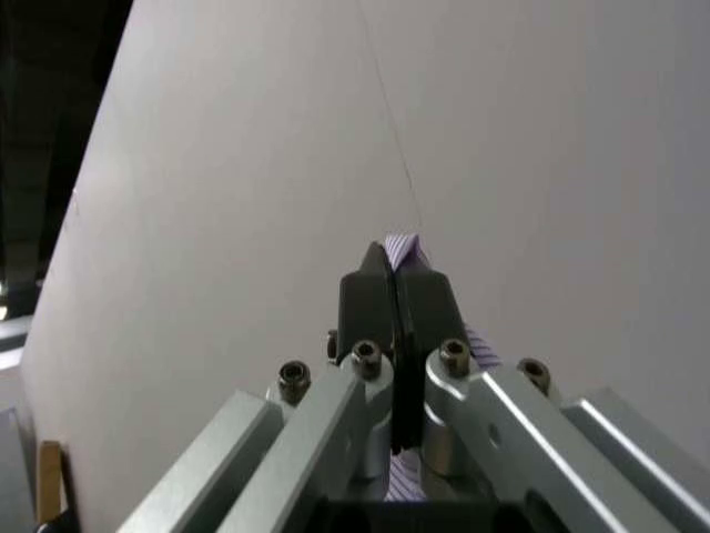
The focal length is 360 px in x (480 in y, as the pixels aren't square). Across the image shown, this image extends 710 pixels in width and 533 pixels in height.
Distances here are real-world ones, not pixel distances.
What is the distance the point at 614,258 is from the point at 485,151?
0.580 ft

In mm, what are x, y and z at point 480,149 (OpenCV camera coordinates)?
(172, -119, 481)

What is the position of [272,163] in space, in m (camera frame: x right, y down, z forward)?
(-0.172, -0.169, 0.779)

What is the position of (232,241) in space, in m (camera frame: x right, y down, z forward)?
(-0.300, -0.050, 0.903)

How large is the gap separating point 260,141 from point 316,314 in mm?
329

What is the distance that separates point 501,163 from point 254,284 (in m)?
0.585

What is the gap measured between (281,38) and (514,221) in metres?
0.550

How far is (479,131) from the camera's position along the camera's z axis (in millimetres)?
480

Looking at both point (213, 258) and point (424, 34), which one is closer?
point (424, 34)

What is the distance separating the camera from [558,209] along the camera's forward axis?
421 mm

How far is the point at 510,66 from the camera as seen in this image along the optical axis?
0.451 metres

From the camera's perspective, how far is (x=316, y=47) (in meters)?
0.679

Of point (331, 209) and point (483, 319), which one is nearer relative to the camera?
point (483, 319)

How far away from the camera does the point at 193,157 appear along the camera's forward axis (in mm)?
999

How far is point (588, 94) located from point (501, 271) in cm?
17.7

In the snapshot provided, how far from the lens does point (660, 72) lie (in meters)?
0.351

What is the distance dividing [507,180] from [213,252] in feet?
2.516

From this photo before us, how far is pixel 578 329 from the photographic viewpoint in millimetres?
405

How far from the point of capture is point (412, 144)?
1.810 ft

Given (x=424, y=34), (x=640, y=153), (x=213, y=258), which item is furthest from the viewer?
(x=213, y=258)

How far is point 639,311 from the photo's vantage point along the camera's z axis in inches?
14.42

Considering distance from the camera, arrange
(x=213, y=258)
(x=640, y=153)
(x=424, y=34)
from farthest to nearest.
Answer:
(x=213, y=258), (x=424, y=34), (x=640, y=153)

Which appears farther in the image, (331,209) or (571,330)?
(331,209)
